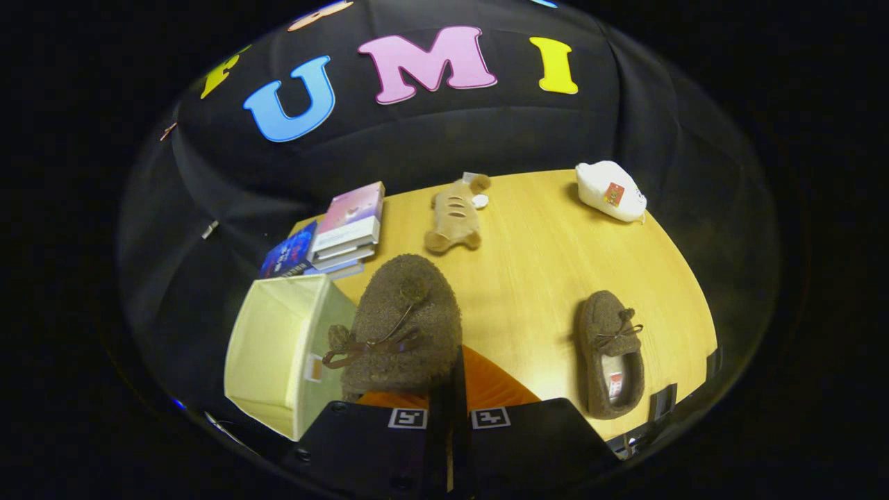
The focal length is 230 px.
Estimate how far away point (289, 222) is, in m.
0.772
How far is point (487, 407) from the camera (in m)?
0.070
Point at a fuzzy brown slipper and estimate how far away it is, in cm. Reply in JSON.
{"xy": [406, 323], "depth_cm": 12.5}
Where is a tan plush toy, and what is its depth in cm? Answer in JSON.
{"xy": [454, 215], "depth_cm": 46.3}
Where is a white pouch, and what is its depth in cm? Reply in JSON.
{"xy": [611, 191], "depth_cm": 37.1}
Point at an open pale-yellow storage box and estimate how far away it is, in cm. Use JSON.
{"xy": [273, 348], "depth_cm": 29.9}
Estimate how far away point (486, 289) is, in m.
0.395
